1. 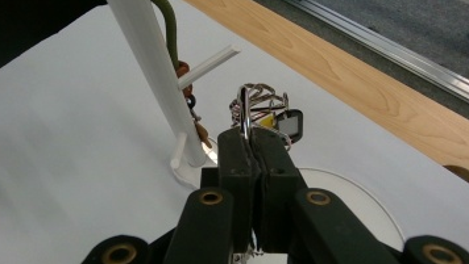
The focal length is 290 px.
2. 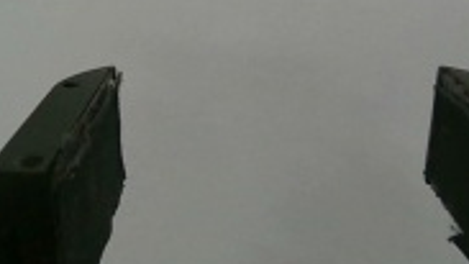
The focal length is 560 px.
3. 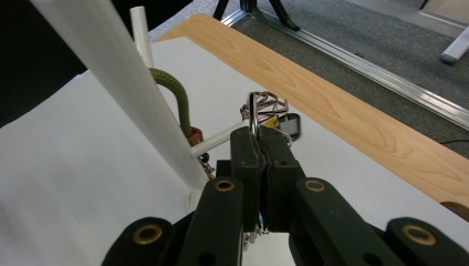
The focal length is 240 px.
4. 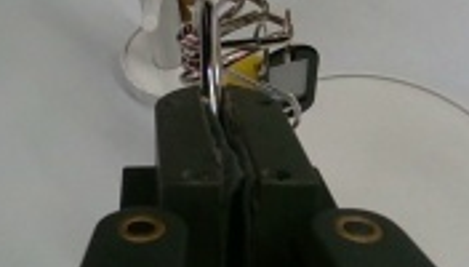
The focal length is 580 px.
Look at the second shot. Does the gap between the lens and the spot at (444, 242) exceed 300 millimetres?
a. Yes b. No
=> b. No
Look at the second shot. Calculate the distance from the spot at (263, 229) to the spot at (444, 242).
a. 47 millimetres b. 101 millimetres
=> a. 47 millimetres
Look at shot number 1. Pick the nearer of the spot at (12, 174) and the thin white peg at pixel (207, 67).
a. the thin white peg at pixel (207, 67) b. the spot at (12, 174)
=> a. the thin white peg at pixel (207, 67)
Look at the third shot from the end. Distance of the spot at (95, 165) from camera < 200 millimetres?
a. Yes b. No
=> a. Yes
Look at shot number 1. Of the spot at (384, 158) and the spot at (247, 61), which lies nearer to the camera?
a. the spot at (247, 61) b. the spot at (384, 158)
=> b. the spot at (384, 158)
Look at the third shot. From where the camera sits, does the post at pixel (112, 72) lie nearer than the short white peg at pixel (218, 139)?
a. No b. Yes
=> b. Yes
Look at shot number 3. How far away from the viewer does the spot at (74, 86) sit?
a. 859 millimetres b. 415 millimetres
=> b. 415 millimetres
